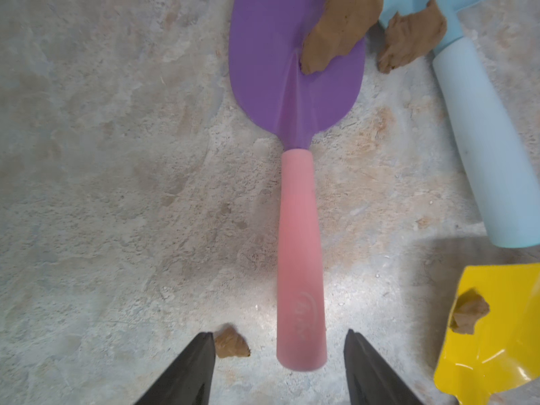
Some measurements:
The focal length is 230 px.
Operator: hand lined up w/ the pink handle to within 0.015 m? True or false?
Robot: false
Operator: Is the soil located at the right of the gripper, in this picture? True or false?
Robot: true
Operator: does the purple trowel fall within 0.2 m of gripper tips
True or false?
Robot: true
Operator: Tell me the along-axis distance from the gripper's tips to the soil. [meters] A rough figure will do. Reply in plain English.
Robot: It's 0.07 m.
